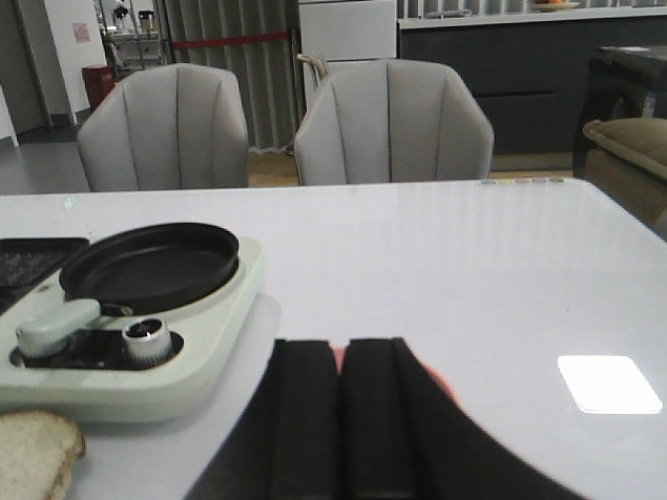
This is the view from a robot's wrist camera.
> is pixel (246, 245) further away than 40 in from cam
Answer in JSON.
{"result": false}
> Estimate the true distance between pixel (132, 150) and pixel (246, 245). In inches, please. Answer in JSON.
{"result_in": 41.0}
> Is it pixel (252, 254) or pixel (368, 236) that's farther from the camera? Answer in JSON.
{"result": "pixel (368, 236)"}
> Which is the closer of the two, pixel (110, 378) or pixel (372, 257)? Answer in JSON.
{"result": "pixel (110, 378)"}
